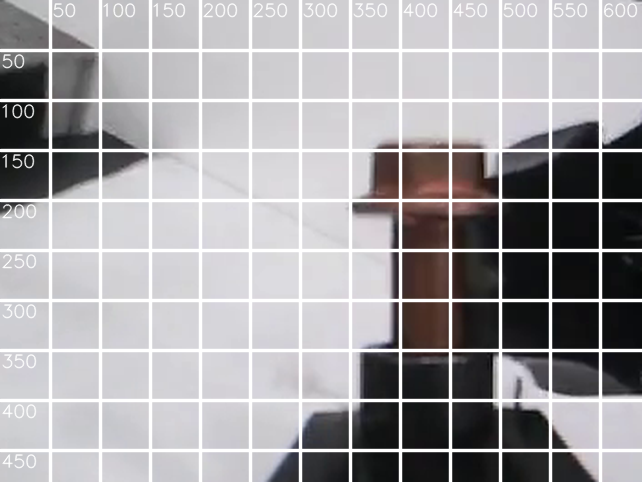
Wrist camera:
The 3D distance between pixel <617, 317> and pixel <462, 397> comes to 11.1 cm.
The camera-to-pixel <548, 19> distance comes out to 62.1 cm.
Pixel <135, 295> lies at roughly 67.5 cm from the camera.
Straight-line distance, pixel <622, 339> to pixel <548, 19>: 46.2 cm.
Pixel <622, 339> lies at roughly 20.4 cm from the camera.
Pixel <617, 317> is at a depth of 20.3 cm.
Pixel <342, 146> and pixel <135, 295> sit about 20.7 cm from each other.
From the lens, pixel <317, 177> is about 77.4 cm away.
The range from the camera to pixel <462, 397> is 10.5 cm.
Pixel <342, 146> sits 75.0 cm from the camera.
